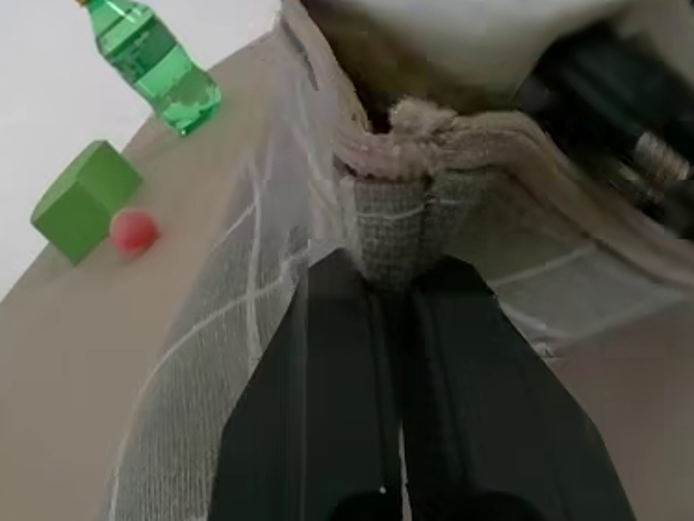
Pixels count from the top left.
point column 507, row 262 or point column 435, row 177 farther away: Point column 507, row 262
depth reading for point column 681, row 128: 113 millimeters
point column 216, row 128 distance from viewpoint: 657 millimeters
